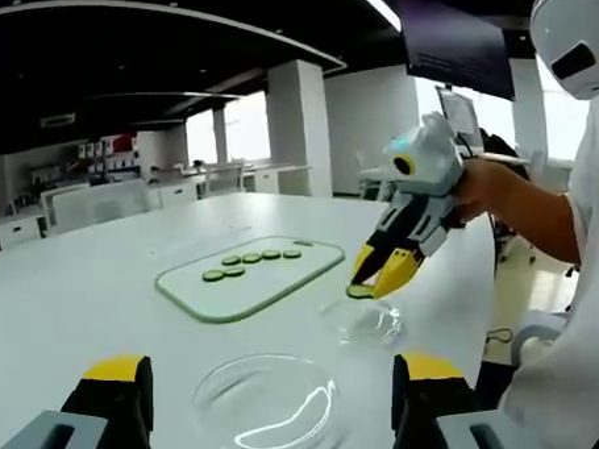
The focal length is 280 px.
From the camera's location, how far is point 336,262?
45.3 cm

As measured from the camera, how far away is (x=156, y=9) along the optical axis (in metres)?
1.911

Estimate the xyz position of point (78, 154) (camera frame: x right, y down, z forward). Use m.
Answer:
(-4.491, -1.450, 4.245)

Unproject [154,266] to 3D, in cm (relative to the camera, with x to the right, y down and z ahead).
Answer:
(-26.5, 7.9, 46.0)

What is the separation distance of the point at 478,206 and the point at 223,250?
0.447 m

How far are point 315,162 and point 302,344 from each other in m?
4.572

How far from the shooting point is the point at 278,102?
4.613 meters

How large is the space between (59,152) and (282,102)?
4629 millimetres

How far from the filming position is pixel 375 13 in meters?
2.851

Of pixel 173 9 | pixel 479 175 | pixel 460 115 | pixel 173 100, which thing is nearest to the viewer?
pixel 479 175

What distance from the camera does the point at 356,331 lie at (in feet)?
0.886

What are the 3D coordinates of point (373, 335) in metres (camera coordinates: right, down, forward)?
(0.077, 0.111, 0.260)

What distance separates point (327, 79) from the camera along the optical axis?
17.203 ft

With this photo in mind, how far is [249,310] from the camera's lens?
0.313 metres

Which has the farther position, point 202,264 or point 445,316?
point 202,264

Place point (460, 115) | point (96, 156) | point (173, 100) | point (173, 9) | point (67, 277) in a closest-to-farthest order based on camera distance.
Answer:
point (67, 277)
point (460, 115)
point (173, 9)
point (96, 156)
point (173, 100)

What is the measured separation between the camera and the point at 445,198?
0.266 metres

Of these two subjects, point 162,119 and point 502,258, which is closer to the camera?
point 502,258

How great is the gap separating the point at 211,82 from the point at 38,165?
3.993 meters

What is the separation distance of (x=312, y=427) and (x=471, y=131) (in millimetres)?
1136

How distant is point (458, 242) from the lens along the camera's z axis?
0.493 m

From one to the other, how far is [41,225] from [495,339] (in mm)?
3209

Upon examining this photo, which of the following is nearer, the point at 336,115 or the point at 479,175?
the point at 479,175
